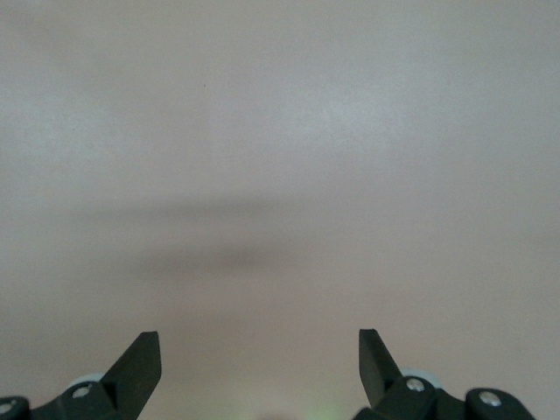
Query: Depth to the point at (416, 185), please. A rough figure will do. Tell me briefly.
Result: Roughly 598 millimeters.
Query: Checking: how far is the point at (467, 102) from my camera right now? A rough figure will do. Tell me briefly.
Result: Around 570 millimeters.
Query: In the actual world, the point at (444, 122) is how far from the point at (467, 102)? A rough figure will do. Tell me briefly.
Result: It's about 49 millimeters.
